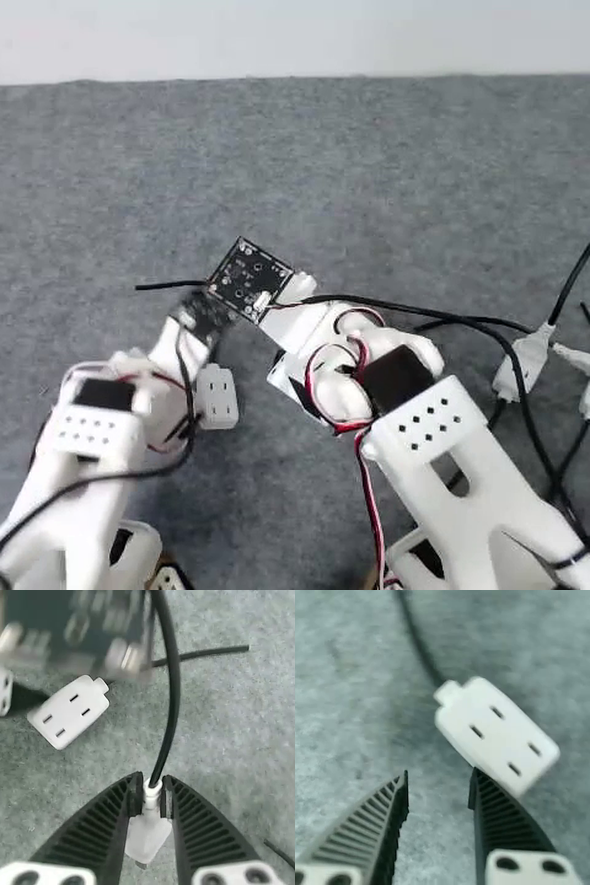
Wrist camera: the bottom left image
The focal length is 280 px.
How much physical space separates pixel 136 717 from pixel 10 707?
97 mm

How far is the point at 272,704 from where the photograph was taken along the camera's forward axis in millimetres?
239

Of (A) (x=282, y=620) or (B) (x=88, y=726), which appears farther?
(A) (x=282, y=620)

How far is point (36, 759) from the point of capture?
207 mm

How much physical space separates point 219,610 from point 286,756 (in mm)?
141

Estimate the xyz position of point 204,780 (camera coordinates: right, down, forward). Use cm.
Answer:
(4.7, 3.5, 22.4)

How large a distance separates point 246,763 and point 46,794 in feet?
0.524

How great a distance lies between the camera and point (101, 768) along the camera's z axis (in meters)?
0.213

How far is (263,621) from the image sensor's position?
0.244 metres

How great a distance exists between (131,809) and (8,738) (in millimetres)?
133

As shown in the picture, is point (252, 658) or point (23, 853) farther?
point (252, 658)

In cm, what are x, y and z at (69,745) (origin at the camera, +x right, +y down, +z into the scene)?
(-5.7, 0.6, 21.1)

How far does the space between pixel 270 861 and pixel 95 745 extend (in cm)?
17.5

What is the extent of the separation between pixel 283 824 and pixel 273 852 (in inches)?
1.01

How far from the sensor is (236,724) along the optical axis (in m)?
0.232

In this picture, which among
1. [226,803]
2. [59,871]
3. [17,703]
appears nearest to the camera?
[59,871]

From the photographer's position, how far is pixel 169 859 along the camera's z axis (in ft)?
0.709

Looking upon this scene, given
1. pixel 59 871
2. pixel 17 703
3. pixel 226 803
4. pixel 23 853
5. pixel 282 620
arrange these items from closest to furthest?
pixel 59 871 → pixel 17 703 → pixel 23 853 → pixel 226 803 → pixel 282 620

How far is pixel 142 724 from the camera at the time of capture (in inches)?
8.67

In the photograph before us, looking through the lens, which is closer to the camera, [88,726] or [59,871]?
[59,871]

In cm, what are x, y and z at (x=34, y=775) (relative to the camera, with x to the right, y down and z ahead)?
(-8.0, 2.7, 20.6)

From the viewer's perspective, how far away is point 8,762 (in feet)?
0.670

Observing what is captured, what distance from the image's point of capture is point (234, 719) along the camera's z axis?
232 millimetres
